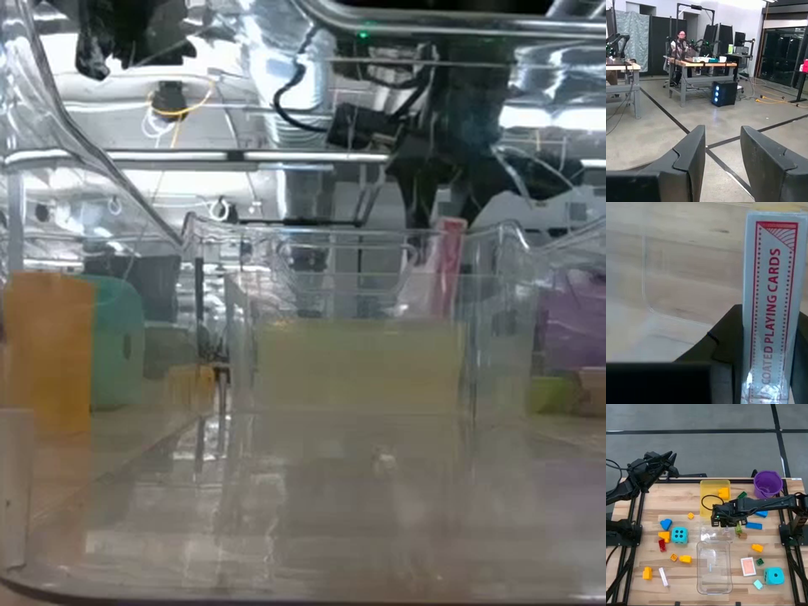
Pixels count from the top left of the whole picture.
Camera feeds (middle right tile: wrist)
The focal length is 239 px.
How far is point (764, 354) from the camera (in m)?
0.082
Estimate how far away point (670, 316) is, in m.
0.241
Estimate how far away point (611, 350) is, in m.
0.270
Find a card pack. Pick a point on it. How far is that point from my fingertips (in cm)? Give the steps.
Where the fingertips would meet: at (764, 314), depth ~ 10.9 cm
Card pack: at (770, 317), depth ~ 7.9 cm
Ahead = object depth - fingertip depth = 7.9 - 10.9 = -3.0 cm
Right of the fingertips ~ -0.1 cm
Down from the fingertips ~ -0.4 cm
Total distance = sqrt(ahead**2 + right**2 + down**2) = sqrt((-3.0)**2 + (-0.1)**2 + (-0.4)**2) = 3.0 cm
